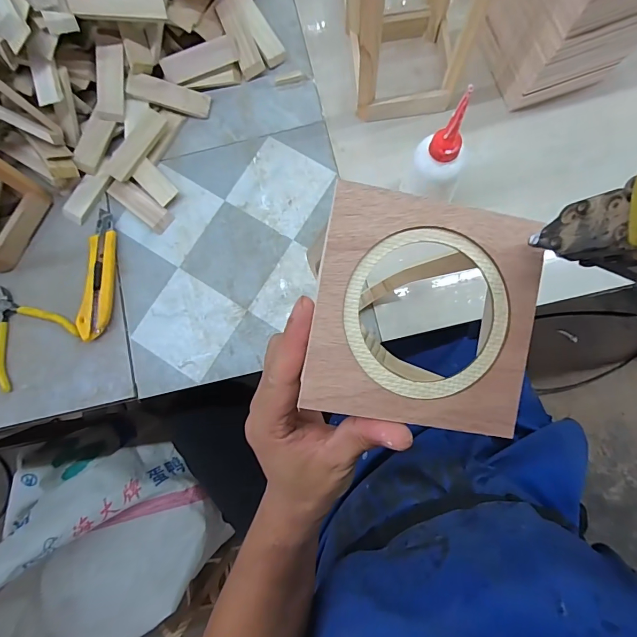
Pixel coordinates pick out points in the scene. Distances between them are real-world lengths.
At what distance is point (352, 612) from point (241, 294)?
335 mm

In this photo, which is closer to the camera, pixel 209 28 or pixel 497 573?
pixel 497 573

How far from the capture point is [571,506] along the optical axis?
458 millimetres

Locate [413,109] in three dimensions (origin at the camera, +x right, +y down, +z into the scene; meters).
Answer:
(0.119, -0.260, 0.483)

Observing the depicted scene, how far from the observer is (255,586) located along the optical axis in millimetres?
289

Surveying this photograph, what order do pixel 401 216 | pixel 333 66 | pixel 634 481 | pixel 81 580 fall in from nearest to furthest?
1. pixel 401 216
2. pixel 333 66
3. pixel 81 580
4. pixel 634 481

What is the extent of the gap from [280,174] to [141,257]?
0.207m

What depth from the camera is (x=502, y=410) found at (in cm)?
21.9

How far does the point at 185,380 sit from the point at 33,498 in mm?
529

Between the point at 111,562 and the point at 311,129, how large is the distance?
0.816 m

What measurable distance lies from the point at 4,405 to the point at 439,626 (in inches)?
19.90

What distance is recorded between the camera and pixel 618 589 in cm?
25.6

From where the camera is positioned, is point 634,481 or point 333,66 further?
point 634,481

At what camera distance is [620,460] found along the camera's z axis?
106.0 cm

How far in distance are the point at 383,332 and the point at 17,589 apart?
0.803m

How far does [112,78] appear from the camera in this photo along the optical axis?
47.9 centimetres

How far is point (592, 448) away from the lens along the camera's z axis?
1074mm

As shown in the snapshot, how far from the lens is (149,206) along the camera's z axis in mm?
492

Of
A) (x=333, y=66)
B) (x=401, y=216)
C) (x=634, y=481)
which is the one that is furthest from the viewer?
(x=634, y=481)

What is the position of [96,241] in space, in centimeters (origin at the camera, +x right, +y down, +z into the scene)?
(-27.3, -9.5, 47.8)

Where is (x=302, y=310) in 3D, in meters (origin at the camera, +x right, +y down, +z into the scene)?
(-0.008, -0.004, 0.207)

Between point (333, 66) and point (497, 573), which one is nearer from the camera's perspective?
point (497, 573)

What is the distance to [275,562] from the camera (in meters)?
0.277
